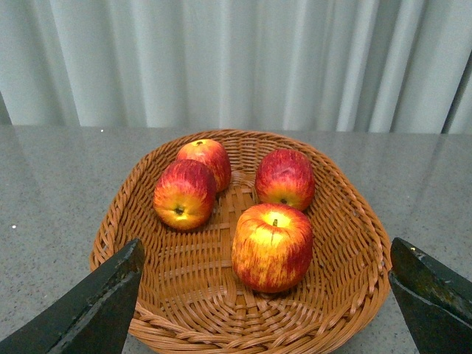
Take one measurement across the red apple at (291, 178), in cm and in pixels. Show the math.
True span ≈ 6.6 cm
Endpoints: (256, 171), (314, 183)
Apparent span = sqrt((314 - 256)^2 + (183 - 171)^2) = 59 px
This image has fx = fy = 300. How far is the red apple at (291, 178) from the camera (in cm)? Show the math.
Depth = focal length * true span / apparent span = 300 * 6.6 / 59 = 33.6 cm
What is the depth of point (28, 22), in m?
0.577
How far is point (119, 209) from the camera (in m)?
0.268
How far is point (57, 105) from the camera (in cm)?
67.4
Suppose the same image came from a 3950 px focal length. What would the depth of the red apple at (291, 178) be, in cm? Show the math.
Depth = focal length * true span / apparent span = 3950 * 6.6 / 59 = 441.9 cm
